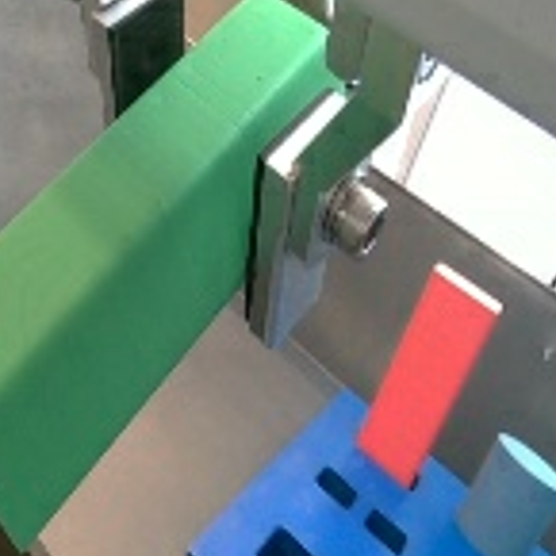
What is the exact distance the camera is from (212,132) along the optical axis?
11.5cm

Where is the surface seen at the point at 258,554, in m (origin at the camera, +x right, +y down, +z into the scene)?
(-0.009, 0.103, 0.292)

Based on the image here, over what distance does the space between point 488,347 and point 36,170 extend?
0.404m

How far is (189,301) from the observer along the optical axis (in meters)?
0.118

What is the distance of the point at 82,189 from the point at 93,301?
1.9cm

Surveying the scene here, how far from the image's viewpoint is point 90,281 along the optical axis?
0.317 ft

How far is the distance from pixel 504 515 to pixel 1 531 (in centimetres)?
29.0

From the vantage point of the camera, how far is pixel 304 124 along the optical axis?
121mm

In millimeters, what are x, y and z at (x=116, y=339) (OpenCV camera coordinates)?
(-29, 8, 103)

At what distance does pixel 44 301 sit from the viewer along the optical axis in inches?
3.70

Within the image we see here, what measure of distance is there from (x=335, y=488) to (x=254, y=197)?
10.70 inches

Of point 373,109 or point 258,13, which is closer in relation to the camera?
point 373,109

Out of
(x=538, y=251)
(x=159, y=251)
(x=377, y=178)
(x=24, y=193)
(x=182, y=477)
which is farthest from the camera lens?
(x=538, y=251)

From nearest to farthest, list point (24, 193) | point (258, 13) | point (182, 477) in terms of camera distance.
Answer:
point (258, 13)
point (182, 477)
point (24, 193)

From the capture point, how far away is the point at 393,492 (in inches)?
15.08

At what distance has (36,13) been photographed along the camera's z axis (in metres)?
0.504

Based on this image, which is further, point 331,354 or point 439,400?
point 331,354

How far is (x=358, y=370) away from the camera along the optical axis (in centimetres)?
60.0

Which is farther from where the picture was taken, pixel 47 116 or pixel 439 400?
pixel 47 116

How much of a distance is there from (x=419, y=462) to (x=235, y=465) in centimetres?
12.2

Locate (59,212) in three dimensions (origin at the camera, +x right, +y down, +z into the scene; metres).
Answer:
(-0.039, -0.009, 0.103)

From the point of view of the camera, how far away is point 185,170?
0.110 metres
